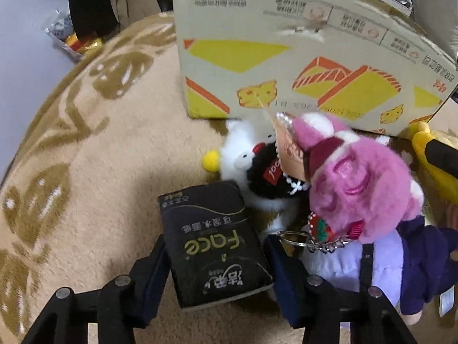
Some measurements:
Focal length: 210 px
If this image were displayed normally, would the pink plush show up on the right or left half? Right
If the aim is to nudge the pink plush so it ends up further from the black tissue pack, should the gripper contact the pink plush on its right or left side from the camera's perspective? Left
